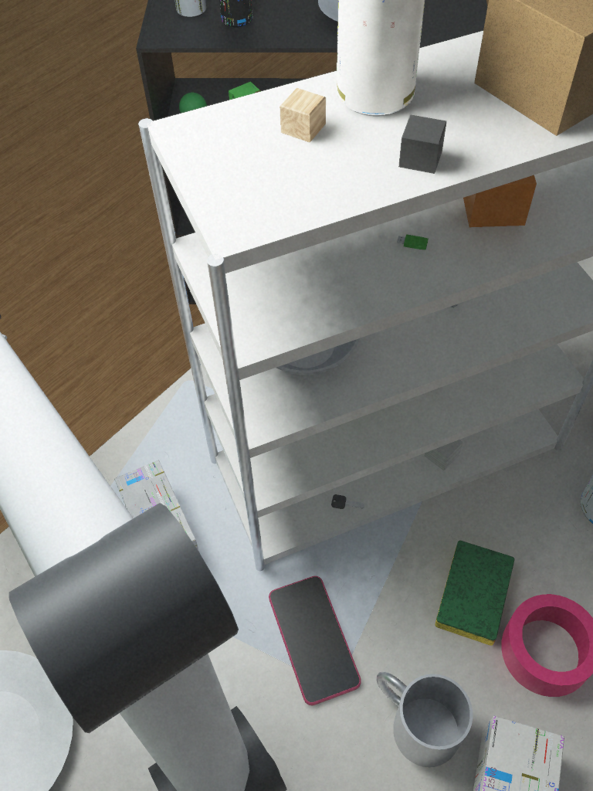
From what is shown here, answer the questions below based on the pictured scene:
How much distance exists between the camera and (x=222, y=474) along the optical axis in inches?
43.58

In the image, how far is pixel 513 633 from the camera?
94.4 cm

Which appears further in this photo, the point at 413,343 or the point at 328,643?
the point at 328,643

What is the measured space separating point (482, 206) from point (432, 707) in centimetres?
56.4

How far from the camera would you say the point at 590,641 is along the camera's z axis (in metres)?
0.937

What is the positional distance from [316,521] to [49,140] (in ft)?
7.274

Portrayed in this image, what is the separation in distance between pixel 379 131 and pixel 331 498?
0.543 meters

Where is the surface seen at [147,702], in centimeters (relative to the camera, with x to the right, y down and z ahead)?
(-9.2, 18.9, 50.4)

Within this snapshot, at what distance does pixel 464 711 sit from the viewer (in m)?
0.882

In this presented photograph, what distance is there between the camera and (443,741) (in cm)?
92.0

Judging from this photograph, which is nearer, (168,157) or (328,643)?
(168,157)

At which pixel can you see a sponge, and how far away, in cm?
(475, 592), 99.7 cm

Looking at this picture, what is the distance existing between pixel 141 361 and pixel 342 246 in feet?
5.073

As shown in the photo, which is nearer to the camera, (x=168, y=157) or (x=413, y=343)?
(x=168, y=157)

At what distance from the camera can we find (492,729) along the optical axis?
86.1cm

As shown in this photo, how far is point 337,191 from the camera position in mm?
630

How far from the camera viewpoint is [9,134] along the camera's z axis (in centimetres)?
283.4

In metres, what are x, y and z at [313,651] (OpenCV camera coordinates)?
(0.020, 0.306, 0.976)

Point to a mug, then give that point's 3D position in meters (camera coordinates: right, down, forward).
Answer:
[428, 717], at (0.152, 0.368, 0.935)
